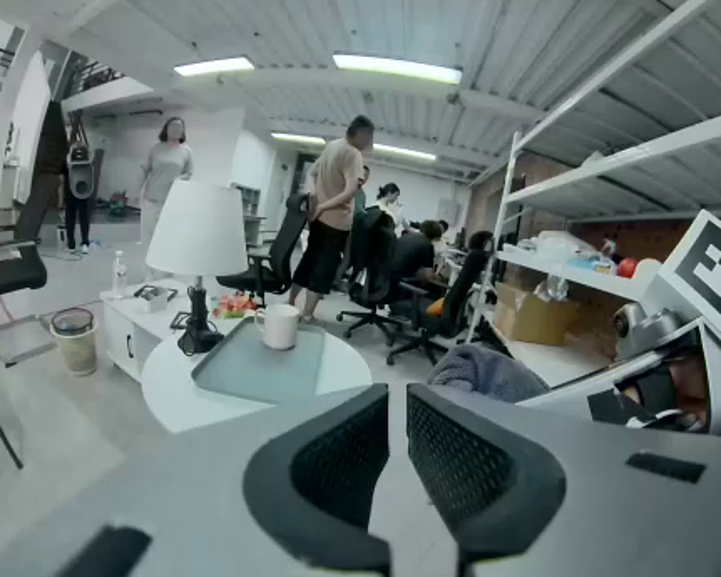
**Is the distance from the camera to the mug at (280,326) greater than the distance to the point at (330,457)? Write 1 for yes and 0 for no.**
1

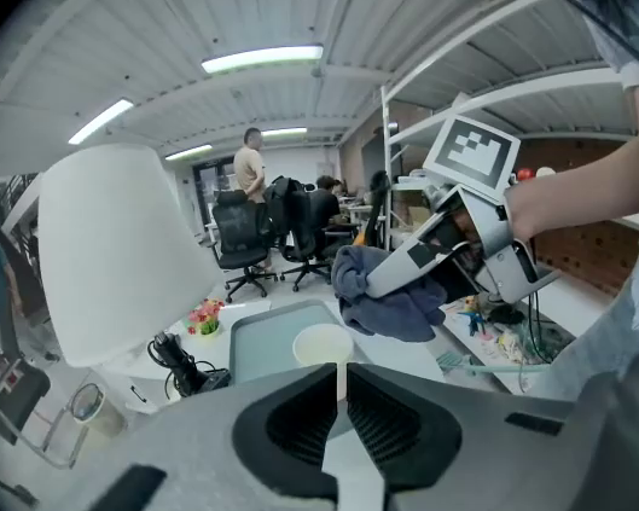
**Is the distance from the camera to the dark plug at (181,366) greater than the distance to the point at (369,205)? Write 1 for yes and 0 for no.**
0

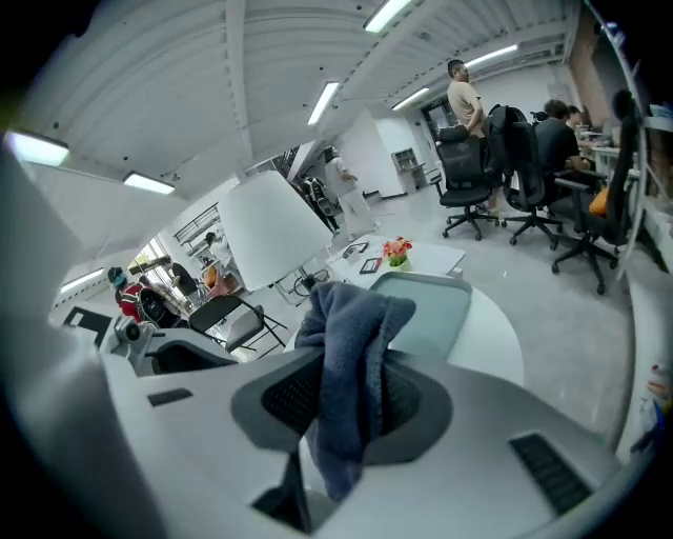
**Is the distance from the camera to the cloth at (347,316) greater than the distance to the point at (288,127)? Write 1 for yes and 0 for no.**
0

